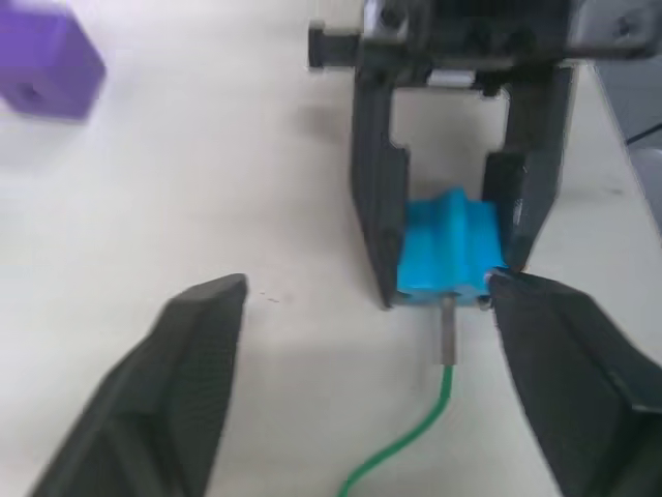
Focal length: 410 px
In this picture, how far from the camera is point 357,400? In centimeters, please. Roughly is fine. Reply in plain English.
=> In this image, the depth of point 357,400 is roughly 12 centimeters.
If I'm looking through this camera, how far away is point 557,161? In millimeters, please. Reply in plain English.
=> From the viewpoint of this photo, point 557,161 is 117 millimeters away.
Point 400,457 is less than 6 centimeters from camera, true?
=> No
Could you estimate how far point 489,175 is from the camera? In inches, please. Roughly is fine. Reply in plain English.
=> From the lens, point 489,175 is about 5 inches away.
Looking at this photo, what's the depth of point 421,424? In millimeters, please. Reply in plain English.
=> Looking through the camera, point 421,424 is about 120 millimeters away.
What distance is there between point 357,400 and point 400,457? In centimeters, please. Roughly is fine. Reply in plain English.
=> The actual distance between point 357,400 and point 400,457 is close to 2 centimeters.
